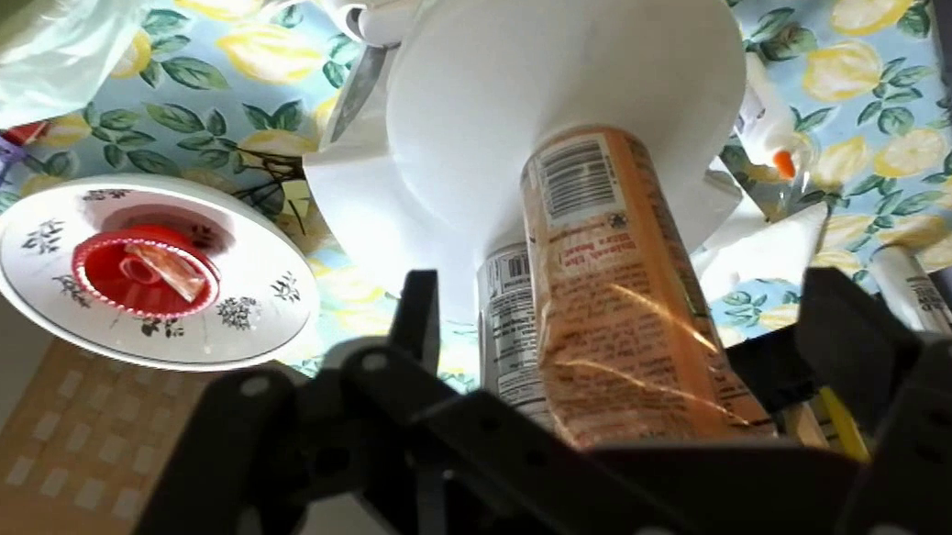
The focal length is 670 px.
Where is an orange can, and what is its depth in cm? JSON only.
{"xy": [602, 288], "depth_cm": 22.4}
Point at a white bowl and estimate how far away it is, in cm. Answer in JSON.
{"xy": [25, 288], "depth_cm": 72.3}
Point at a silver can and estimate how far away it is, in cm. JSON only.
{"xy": [506, 315], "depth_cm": 31.0}
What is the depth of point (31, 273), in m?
0.723
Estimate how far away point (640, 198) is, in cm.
25.2
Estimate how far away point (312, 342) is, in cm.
92.9
